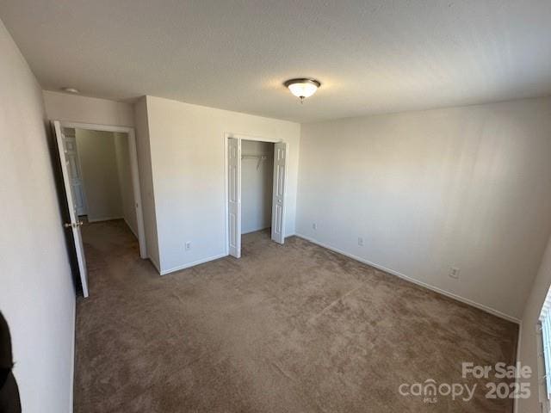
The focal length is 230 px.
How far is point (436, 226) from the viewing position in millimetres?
3025

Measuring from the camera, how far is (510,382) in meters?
1.90

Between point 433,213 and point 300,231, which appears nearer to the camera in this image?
point 433,213

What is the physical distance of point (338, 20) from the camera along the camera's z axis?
116 cm

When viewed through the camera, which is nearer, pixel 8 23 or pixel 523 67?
pixel 8 23

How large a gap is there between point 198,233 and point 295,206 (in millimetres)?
2145

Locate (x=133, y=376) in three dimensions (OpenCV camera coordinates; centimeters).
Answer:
(-109, 131, 181)

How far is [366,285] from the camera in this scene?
3209mm

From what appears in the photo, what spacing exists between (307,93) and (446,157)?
6.62ft

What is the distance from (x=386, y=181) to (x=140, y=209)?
3710 millimetres

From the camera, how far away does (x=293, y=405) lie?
1655mm

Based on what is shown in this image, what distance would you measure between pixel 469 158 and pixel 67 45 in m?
3.80

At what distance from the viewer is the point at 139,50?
1549mm

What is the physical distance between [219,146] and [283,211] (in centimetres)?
171

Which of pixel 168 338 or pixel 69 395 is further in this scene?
pixel 168 338

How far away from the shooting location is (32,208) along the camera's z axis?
1.36m

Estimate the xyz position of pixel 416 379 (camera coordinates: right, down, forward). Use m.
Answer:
(1.13, 1.39, 1.88)

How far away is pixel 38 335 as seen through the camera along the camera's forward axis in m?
1.10

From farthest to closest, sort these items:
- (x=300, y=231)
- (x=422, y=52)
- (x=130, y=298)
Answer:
(x=300, y=231) → (x=130, y=298) → (x=422, y=52)

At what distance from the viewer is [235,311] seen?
8.54 feet

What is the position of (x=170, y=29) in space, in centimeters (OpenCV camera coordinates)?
(-57, -97, 128)

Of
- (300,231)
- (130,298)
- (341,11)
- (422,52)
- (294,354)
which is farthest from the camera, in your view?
(300,231)

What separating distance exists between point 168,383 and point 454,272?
331cm
